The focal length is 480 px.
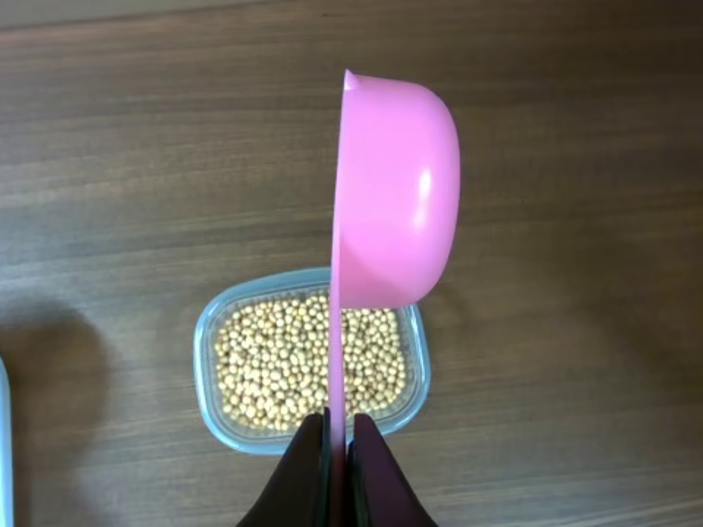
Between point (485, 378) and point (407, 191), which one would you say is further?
point (485, 378)

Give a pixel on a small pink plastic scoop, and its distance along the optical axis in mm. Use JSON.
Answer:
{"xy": [396, 192], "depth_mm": 110}

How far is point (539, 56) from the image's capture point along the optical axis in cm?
47.6

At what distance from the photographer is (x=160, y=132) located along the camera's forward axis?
43.0 centimetres

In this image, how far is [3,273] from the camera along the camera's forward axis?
0.393 meters

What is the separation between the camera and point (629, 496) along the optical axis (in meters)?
0.394

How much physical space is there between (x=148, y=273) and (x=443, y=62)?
13.40 inches

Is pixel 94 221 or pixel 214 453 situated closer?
pixel 214 453

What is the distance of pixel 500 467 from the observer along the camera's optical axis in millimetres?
391

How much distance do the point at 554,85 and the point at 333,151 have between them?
0.231 meters

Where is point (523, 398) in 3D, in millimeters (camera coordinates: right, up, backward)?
(145, -114, -404)

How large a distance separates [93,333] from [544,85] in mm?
474

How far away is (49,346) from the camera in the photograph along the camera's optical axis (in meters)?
0.383

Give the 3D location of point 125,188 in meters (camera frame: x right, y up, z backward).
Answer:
(-0.202, 0.067, -0.416)

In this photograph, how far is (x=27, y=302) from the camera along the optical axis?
38.9cm

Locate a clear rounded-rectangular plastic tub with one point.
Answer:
(205, 372)

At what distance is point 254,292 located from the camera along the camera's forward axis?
336mm

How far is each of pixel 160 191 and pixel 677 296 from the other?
1.559 feet

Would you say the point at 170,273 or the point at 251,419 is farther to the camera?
the point at 170,273
